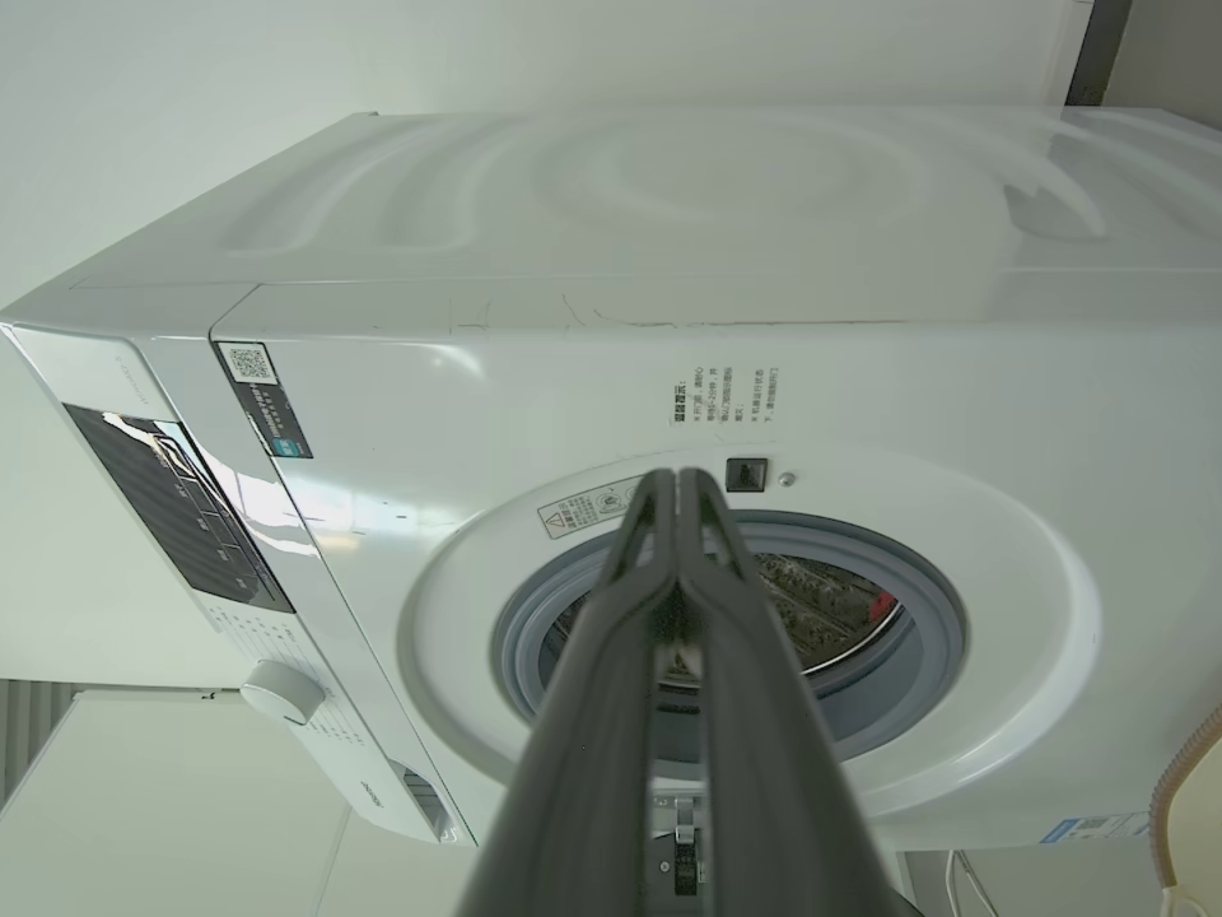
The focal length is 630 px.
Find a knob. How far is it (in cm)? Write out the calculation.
Position in the image: (280, 692)
Edge pixels: (250, 675), (315, 710)
Size in pixels = √((315 - 250)² + (710 - 675)²) = 74 px
Actual size ≈ 5.1 cm
Depth = focal length · actual size / size in pixels = 630 · 5.1 / 74 = 43.4 cm
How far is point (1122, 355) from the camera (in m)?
0.274
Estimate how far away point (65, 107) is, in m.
0.702
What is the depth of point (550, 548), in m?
0.377
